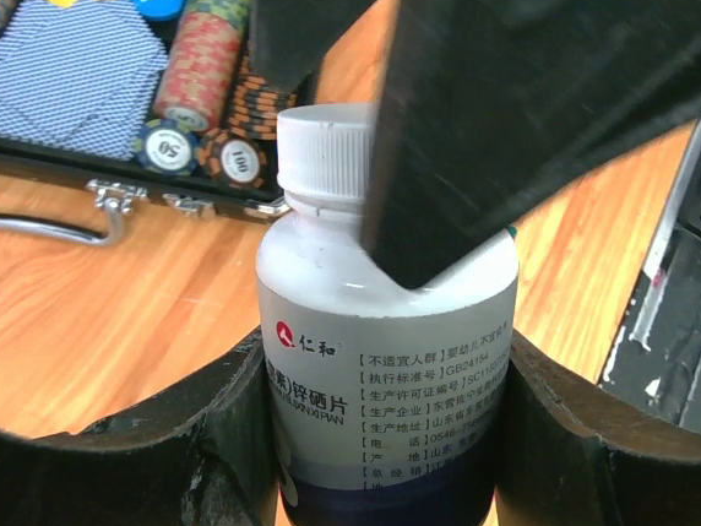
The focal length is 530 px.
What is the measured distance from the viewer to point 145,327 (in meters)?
0.337

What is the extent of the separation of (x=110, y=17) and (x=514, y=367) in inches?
14.40

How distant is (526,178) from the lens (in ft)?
0.209

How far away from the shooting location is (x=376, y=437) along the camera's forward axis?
0.299 feet

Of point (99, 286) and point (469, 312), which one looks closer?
point (469, 312)

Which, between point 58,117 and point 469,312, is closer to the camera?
point 469,312

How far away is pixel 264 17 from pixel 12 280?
28.2 cm

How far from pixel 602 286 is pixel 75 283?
0.354m

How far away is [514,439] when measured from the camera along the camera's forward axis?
10.0 centimetres

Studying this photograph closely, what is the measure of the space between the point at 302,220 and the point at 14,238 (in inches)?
12.73

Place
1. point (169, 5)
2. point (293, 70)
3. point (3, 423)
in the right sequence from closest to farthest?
point (293, 70), point (3, 423), point (169, 5)

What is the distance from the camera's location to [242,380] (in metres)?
0.096

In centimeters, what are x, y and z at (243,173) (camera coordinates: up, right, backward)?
(5.7, -6.7, -34.5)

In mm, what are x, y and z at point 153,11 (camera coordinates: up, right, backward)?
(175, -136, -379)

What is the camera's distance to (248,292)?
13.72 inches

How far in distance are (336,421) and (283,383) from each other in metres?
0.012

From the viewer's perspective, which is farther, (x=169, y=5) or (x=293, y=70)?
(x=169, y=5)

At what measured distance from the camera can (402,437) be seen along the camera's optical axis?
0.091m

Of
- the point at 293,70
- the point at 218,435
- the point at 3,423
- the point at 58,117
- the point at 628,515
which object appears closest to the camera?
the point at 628,515

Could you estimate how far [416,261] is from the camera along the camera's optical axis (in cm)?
7.0

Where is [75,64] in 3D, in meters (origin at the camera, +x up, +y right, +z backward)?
(0.126, -0.173, -0.348)

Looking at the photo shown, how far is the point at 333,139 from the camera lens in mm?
80

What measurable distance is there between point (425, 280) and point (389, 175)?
1.6 centimetres
